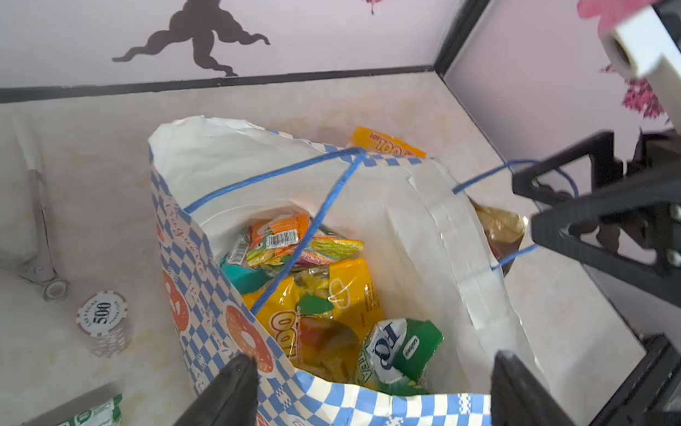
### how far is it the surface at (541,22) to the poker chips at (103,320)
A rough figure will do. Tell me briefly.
~87 cm

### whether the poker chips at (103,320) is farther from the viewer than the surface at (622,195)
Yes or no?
Yes

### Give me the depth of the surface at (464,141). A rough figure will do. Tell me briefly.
Looks like 80 cm.

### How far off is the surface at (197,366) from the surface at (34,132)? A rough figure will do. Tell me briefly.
approx 41 cm

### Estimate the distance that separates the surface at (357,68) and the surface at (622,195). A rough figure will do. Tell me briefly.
That's roughly 75 cm.

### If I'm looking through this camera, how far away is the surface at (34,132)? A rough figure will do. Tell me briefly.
Roughly 52 cm from the viewpoint.

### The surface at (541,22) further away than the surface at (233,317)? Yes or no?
Yes

